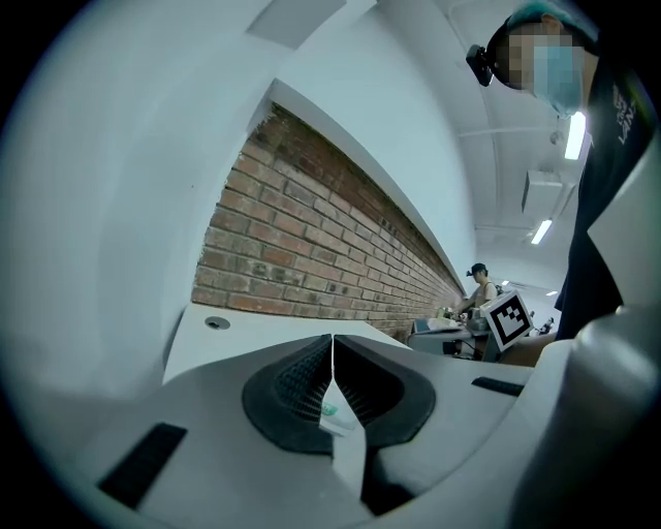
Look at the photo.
Prompt: At what distance from the camera does the spot at (447, 173) appear? Roughly is fine. Use a full sentence.
Response: Relative to the camera, the spot at (447, 173) sits at a depth of 43 inches.

Prompt: For the spot at (379, 350) and the spot at (358, 299), which is farther from the camera? Use a full sentence.
Response: Of the spot at (379, 350) and the spot at (358, 299), the one sitting further away is the spot at (358, 299).

Prompt: How much greater is the camera distance to the spot at (437, 232) than to the spot at (310, 285)? Roughly is fine. Use a full sentence.
Response: The depth of the spot at (437, 232) exceeds that of the spot at (310, 285) by 16 inches.

Prompt: From where the camera is, is the spot at (278, 300) the more distant one compared to the spot at (225, 227)? Answer yes or no.
Response: yes

Prompt: The spot at (379, 350) is how far from the spot at (437, 232)? Roughly is fine. Use a full sentence.
Response: The estimated distance from the spot at (379, 350) to the spot at (437, 232) is 50 inches.

